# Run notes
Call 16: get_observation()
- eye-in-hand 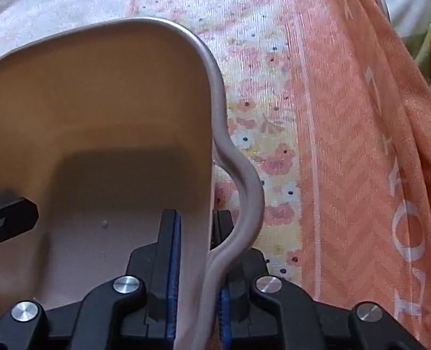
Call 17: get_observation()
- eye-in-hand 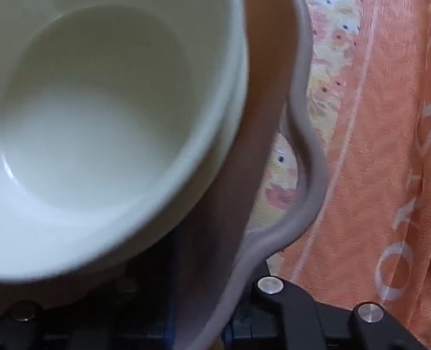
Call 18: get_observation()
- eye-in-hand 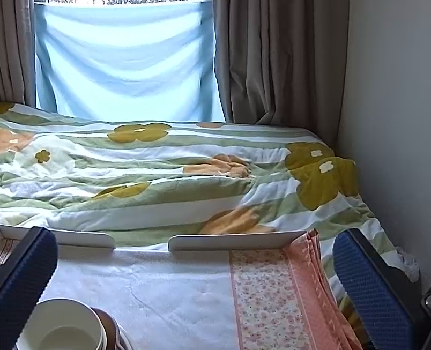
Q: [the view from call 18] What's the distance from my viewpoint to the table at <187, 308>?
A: 503 mm
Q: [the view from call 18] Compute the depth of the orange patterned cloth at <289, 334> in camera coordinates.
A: 460 mm
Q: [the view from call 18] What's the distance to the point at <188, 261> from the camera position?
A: 589 mm
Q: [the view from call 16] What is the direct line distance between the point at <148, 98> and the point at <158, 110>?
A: 8 mm
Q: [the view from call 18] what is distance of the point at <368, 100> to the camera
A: 1228 mm
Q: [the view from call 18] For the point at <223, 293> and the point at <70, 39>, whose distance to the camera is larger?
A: The point at <70, 39>
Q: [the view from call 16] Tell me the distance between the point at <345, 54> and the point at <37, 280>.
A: 206 mm
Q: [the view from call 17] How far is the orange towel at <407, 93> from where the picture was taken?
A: 132 mm
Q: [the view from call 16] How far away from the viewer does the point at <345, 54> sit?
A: 151 mm
